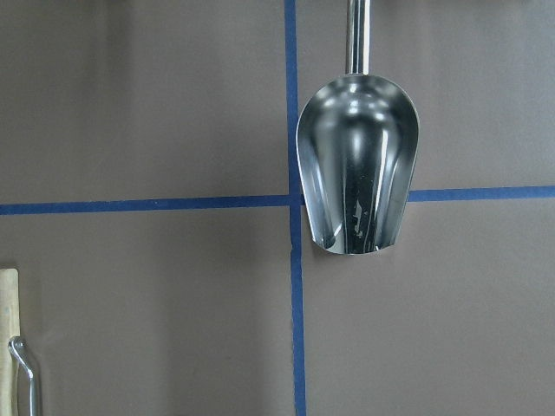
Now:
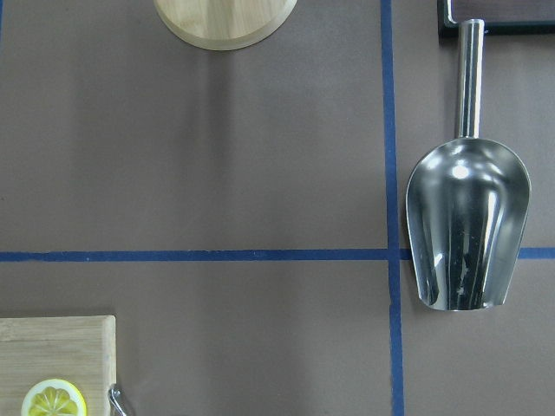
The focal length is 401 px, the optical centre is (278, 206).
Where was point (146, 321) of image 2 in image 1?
[49, 273]
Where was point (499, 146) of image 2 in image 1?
[388, 84]
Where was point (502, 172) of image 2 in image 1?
[392, 111]
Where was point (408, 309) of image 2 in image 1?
[309, 254]
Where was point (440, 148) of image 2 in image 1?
[329, 85]
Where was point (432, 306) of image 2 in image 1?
[329, 249]
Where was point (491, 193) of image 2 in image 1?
[382, 133]
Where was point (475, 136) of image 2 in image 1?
[365, 72]
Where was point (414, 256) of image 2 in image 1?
[308, 198]
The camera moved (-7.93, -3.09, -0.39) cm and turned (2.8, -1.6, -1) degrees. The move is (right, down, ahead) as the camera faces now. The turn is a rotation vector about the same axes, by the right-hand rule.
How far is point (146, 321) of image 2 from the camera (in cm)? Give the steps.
Same point in image 1: (49, 273)
Lens distortion: small
Corrected for the turn = (49, 273) rotated by (-2.8, 1.6, 1) degrees = (60, 288)
Parallax in x = 60 - 146 = -86 px
Pixels from centre = 60 - 278 = -218 px
Depth = (focal length * move right - pixels from centre * move ahead) / parallax = (401 * (-7.93) - (-218) * (-0.39)) / (-86) = (-3179.93 - 85.02) / (-86) = -3264.95 / (-86) = 38.0 cm
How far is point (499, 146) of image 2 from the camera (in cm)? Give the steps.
Same point in image 1: (388, 84)
Lens distortion: small
Corrected for the turn = (388, 84) rotated by (-2.8, 1.6, 1) degrees = (401, 106)
Parallax in x = 401 - 499 = -98 px
Pixels from centre = 401 - 278 = 123 px
Depth = (focal length * move right - pixels from centre * move ahead) / parallax = (401 * (-7.93) - 123 * (-0.39)) / (-98) = (-3179.93 - (-47.97)) / (-98) = -3131.96 / (-98) = 32.0 cm
